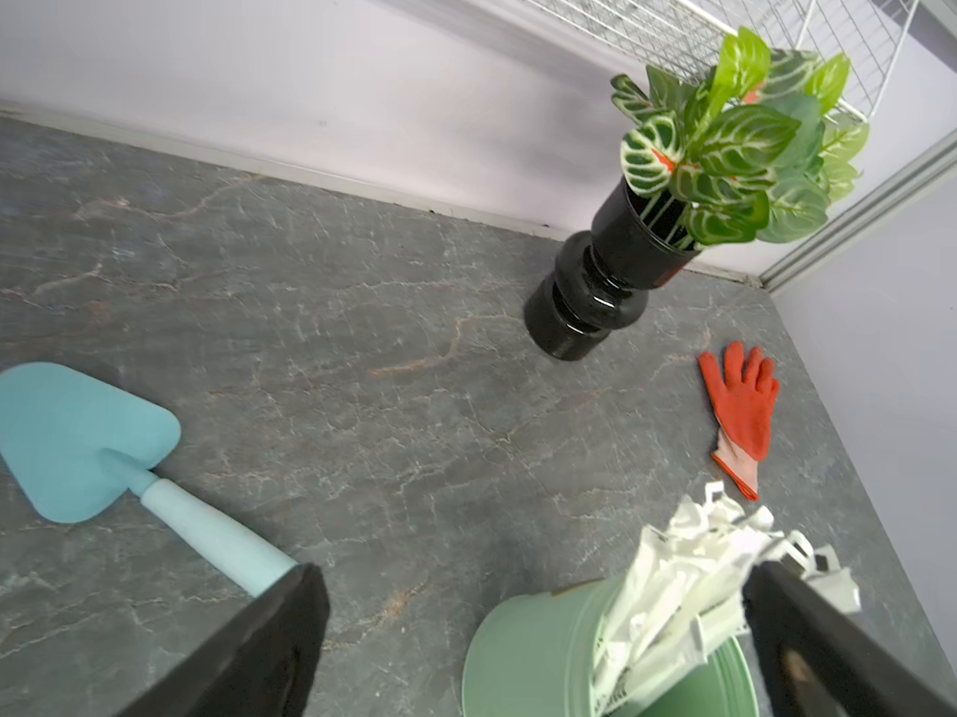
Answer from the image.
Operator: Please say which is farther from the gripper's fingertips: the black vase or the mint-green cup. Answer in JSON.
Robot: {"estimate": "black vase"}
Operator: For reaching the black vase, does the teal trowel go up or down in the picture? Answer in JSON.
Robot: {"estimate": "up"}
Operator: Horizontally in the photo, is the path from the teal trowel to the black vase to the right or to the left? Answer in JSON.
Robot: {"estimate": "right"}
